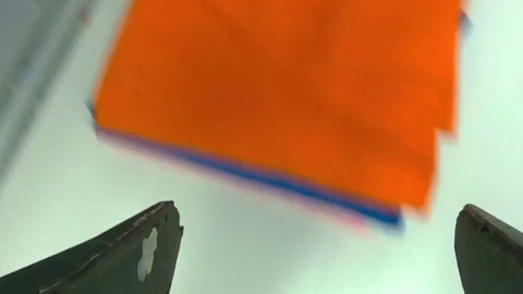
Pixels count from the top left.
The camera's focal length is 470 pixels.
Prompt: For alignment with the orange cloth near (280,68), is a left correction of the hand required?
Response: yes

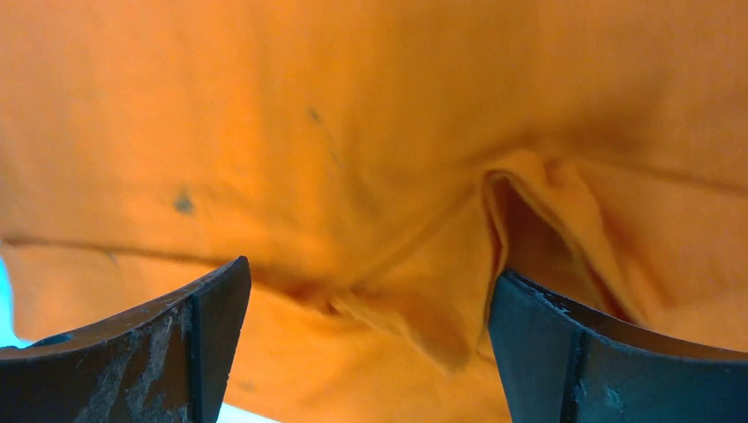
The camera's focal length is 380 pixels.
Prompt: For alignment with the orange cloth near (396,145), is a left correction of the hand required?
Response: no

